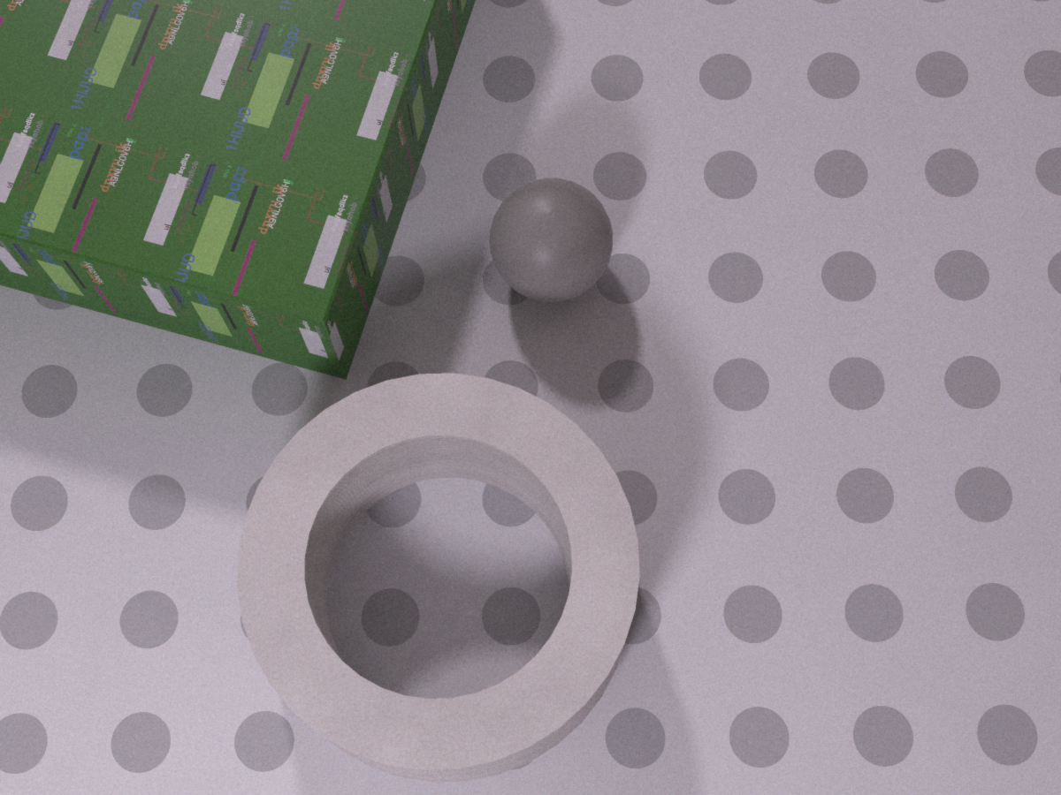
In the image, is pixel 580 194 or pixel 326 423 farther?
pixel 580 194

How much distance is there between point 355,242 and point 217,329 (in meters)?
0.059

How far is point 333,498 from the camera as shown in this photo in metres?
0.459

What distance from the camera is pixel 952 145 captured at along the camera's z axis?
53.6 cm

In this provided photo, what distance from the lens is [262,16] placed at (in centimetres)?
49.2

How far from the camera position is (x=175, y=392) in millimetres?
511

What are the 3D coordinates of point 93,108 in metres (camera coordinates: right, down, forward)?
(-0.135, -0.089, 0.483)

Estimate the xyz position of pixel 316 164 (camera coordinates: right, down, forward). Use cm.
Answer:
(-6.5, -7.1, 47.6)

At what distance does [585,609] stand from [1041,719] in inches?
5.90

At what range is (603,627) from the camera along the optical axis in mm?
439

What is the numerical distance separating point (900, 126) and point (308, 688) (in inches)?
10.90

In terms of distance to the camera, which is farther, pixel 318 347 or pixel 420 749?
pixel 318 347

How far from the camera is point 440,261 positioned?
525 mm

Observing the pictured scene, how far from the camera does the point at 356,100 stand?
0.483m

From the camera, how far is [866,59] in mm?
547

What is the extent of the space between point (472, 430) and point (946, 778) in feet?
0.582

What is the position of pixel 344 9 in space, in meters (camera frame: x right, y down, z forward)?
(-0.058, -0.122, 0.493)

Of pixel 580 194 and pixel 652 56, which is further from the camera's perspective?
pixel 652 56

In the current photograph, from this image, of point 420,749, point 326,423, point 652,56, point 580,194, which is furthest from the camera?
point 652,56

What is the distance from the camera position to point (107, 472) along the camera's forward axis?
503 millimetres

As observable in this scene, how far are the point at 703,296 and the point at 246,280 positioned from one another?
15.2cm

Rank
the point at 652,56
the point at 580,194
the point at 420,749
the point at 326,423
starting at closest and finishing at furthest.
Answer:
the point at 420,749 → the point at 326,423 → the point at 580,194 → the point at 652,56
